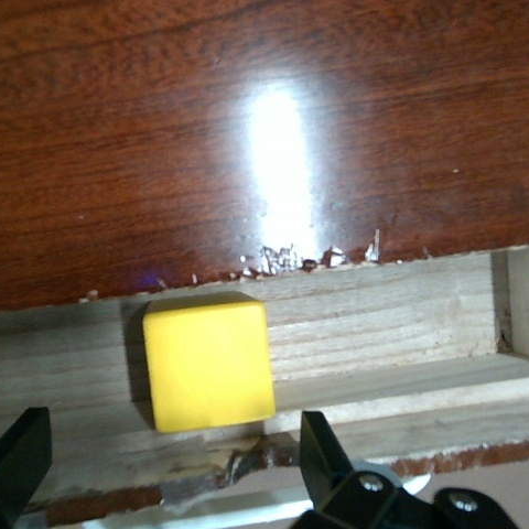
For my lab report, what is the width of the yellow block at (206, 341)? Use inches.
It's about 2.0 in across.
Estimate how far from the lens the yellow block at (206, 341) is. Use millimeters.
It's roughly 181 mm from the lens.
